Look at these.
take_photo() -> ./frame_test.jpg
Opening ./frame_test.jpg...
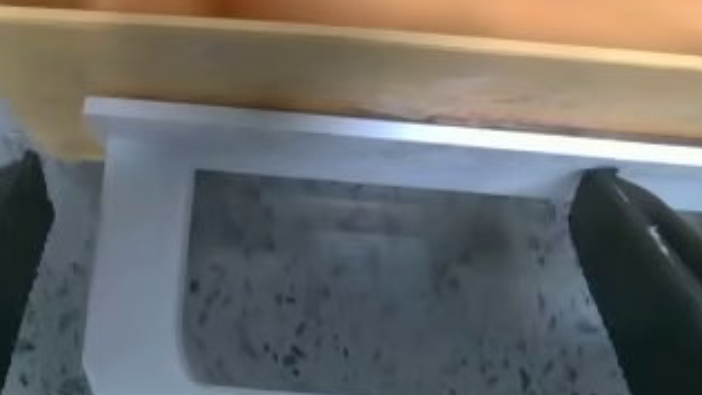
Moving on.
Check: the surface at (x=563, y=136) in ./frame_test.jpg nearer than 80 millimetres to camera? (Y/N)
N
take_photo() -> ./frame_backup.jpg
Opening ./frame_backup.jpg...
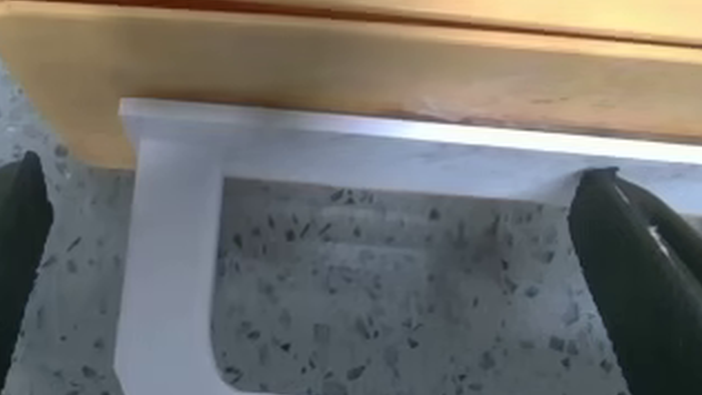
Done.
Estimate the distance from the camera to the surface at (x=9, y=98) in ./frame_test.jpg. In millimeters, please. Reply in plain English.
Estimated at 116 millimetres.
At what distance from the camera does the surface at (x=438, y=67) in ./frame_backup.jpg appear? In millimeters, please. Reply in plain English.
It's roughly 103 millimetres from the lens.
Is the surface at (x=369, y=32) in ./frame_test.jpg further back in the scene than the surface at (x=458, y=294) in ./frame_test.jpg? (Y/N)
N
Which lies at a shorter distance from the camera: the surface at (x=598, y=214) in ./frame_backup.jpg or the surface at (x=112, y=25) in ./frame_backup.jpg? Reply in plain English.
the surface at (x=112, y=25) in ./frame_backup.jpg
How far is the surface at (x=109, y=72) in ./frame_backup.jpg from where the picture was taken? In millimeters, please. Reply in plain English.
Around 105 millimetres.
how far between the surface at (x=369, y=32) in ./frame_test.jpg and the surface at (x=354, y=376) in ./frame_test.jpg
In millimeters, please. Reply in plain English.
Roughly 88 millimetres.
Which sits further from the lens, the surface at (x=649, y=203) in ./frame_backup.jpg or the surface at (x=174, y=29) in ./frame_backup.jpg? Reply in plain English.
The surface at (x=649, y=203) in ./frame_backup.jpg is the farther one.
